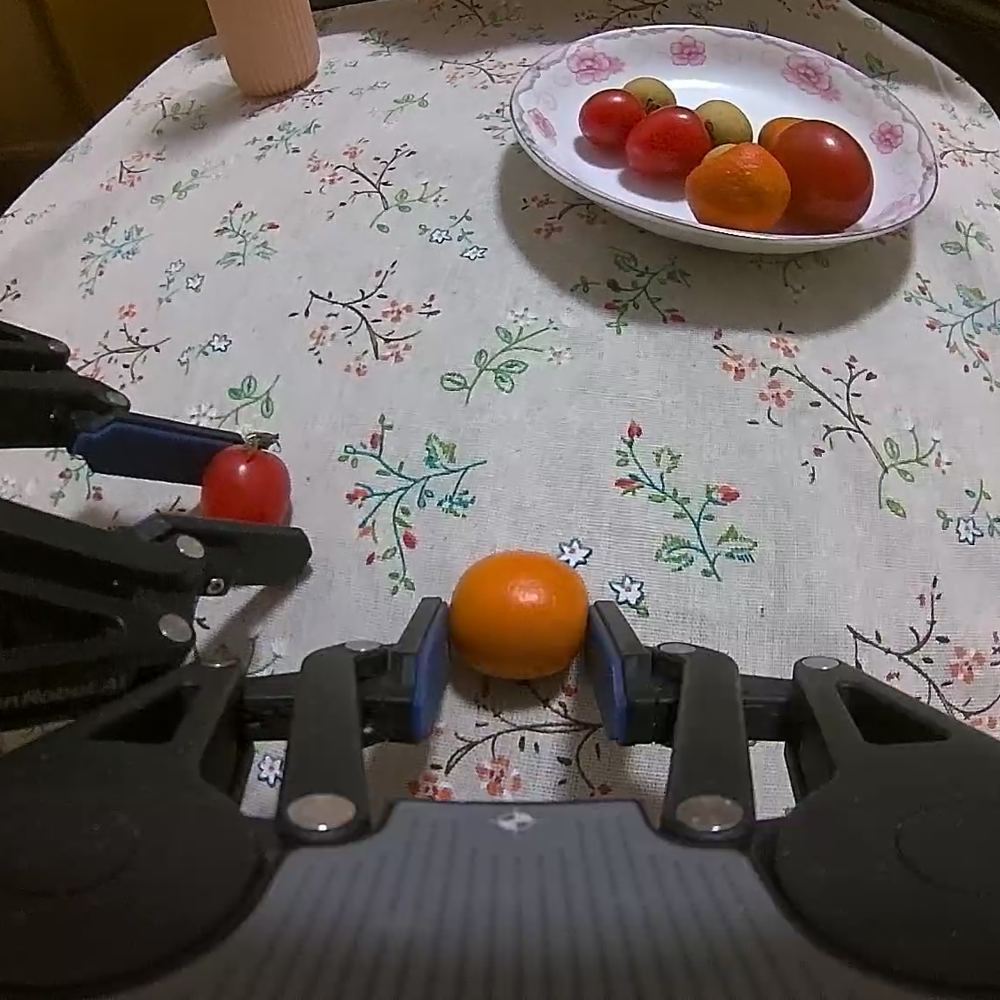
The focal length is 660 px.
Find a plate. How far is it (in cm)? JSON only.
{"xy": [771, 77], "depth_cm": 28.4}
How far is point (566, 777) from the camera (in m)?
0.15
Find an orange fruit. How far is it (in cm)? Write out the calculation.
Location: (519, 605)
Edges: (512, 678), (523, 551)
Span in pixels = √((523 - 512)² + (678 - 551)²) = 127 px
Physical span ≈ 2.8 cm
Distance = focal length × physical span / span in pixels = 660 × 2.8 / 127 = 14.6 cm
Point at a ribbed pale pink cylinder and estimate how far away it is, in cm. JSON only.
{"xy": [284, 53], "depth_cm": 32.8}
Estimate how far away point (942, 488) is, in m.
0.18
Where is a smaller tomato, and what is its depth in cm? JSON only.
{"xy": [608, 113], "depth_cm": 25.3}
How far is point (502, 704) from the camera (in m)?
0.17
